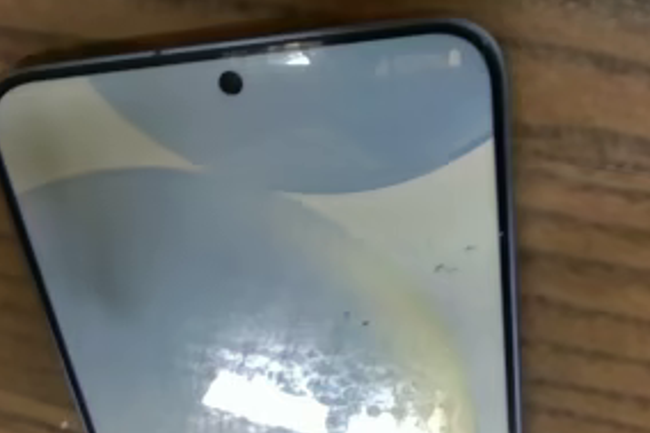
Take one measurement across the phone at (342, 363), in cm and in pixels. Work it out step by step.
Actual size ≈ 7.5 cm
Endpoints: (69, 376), (515, 355)
Apparent size = √((515 − 69)² + (376 − 355)²) = 446 px
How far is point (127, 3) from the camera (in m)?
0.107
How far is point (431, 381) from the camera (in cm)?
12.5
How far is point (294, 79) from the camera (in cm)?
10.3
